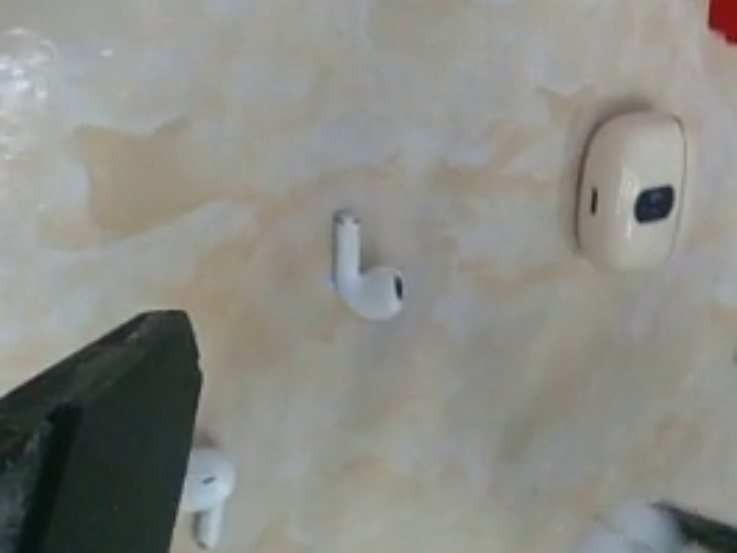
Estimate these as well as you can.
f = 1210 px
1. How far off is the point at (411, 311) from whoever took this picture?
36.3 centimeters
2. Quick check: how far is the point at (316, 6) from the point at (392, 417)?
13.1 centimeters
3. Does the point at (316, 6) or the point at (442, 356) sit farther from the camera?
the point at (442, 356)
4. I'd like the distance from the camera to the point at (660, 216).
38.8 centimeters
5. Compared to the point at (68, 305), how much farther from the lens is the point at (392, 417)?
8.1 centimeters
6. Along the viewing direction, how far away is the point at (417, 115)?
34.0 centimeters
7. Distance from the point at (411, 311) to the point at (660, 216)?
9.1 centimeters
